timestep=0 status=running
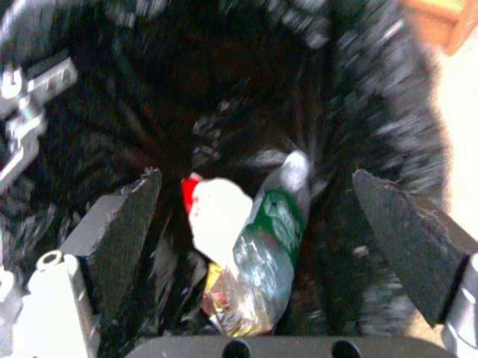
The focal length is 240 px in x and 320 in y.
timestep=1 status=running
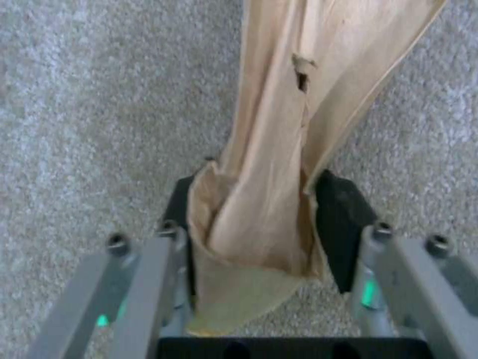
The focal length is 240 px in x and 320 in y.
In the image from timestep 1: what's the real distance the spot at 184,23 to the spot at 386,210 0.128 meters
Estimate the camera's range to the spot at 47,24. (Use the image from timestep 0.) 0.150 meters
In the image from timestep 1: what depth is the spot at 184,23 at 0.127 meters
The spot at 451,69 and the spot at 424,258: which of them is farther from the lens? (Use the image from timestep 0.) the spot at 451,69
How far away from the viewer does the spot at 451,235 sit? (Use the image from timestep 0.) 0.078 meters
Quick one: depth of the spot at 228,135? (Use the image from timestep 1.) 0.126 meters
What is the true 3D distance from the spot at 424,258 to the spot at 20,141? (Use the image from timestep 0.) 0.207 meters
